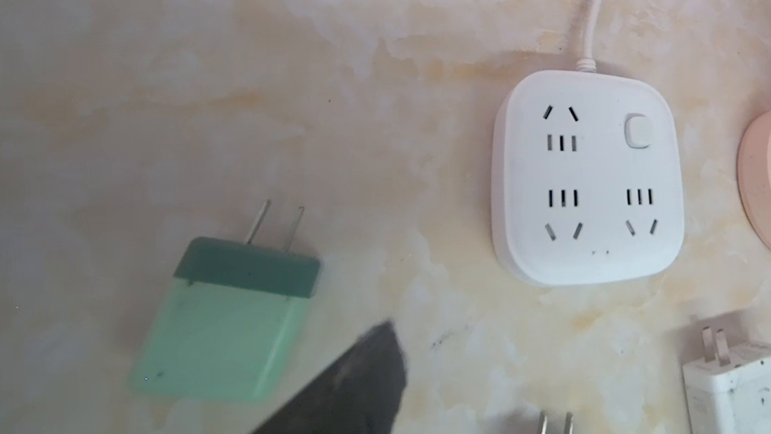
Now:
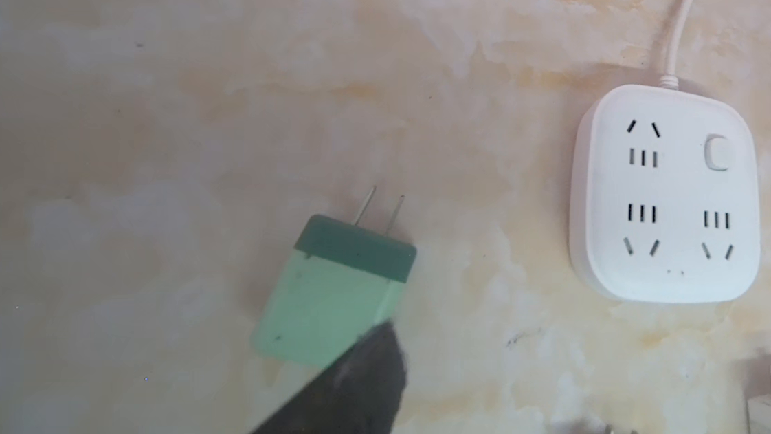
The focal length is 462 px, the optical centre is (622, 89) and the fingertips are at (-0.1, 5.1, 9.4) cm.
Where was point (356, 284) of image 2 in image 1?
[250, 307]
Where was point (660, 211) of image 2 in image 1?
[581, 194]
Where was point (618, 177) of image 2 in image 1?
[537, 165]
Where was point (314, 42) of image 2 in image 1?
[187, 51]
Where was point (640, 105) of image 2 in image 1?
[555, 90]
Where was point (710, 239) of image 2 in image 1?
[634, 216]
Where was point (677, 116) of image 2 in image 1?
[594, 98]
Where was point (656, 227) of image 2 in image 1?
[578, 210]
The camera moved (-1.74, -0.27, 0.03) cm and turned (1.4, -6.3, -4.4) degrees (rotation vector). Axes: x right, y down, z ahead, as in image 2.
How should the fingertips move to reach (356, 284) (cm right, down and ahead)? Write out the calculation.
In image 1: (250, 307)
Lens distortion: small
Without the rotation = (250, 307) rotated by (-1.4, 6.3, 4.4) degrees = (309, 278)
Shift in x = 309 − 356 = -47 px
Pixels from centre = 309 − 622 = -313 px
Depth = (focal length × move right − pixels from centre × move ahead) ÷ shift = (462 × (-1.74) − (-313) × 0.03) ÷ (-47) = (-803.88 − (-9.39)) ÷ (-47) = -794.49 ÷ (-47) = 16.9 cm
Right of the camera ≈ -9.7 cm
Down from the camera ≈ 6.7 cm
Offset = (right, down, depth) − fingertips = (-9.7, 6.7, 16.9) − (-0.1, 5.1, 9.4) = (-9.6, 1.6, 7.5) cm
Between the fingers? no
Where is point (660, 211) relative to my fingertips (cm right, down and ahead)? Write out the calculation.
In image 1: (581, 194)
Lens distortion: small
Without the rotation = (581, 194) rotated by (-1.4, 6.3, 4.4) degrees = (623, 204)
Shift in x = 623 − 660 = -37 px
Pixels from centre = 623 − 622 = 1 px
Depth = (focal length × move right − pixels from centre × move ahead) ÷ shift = (462 × (-1.74) − 1 × 0.03) ÷ (-37) = (-803.88 − 0.03) ÷ (-37) = -803.91 ÷ (-37) = 21.7 cm
Right of the camera ≈ 1.8 cm
Down from the camera ≈ 5.3 cm
Offset = (right, down, depth) − fingertips = (1.8, 5.3, 21.7) − (-0.1, 5.1, 9.4) = (1.9, 0.2, 12.3) cm
Between the fingers? no
